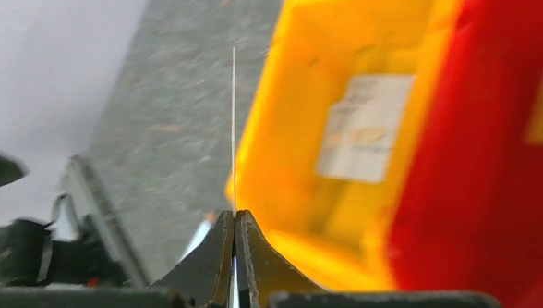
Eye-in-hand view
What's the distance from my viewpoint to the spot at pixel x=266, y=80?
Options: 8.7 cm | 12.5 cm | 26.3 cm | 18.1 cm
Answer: 26.3 cm
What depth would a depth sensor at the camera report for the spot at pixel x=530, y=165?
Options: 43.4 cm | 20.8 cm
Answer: 20.8 cm
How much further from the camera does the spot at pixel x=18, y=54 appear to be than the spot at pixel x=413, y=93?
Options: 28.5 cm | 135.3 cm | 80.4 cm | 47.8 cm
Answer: 47.8 cm
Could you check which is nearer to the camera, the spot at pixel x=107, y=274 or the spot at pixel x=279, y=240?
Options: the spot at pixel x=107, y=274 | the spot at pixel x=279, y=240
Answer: the spot at pixel x=279, y=240
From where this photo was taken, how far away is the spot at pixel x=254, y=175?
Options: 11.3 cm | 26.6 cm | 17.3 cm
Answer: 26.6 cm
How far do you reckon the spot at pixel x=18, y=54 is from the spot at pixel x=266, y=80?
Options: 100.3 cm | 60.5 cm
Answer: 60.5 cm
